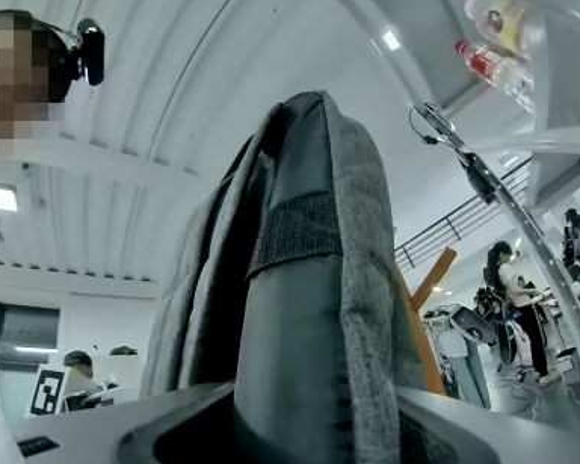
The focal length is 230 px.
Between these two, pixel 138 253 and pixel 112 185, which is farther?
pixel 138 253

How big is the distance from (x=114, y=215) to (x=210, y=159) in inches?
41.80

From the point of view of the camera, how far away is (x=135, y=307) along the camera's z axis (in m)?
2.604

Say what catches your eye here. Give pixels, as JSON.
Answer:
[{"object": "fabric", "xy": [320, 328]}, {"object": "rack", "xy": [423, 334]}]

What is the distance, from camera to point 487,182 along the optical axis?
0.453m

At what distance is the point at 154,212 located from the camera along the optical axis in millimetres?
1986

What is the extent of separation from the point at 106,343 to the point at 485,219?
21.837 feet

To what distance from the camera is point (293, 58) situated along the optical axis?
4.225ft

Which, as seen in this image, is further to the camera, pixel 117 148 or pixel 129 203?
pixel 129 203

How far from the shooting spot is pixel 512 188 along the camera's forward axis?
10.617 ft

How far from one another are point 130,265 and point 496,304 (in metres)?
3.913

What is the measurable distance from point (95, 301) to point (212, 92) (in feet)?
8.964

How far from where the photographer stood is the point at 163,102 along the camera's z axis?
130.4cm

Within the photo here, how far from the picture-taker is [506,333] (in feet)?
4.709

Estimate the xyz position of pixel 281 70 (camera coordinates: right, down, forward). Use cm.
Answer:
(-6.5, -103.6, 134.1)

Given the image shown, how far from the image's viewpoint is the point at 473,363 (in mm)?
1452

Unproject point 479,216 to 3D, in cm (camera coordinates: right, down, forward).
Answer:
(399.5, -44.8, 398.4)

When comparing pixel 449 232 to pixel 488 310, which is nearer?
pixel 488 310
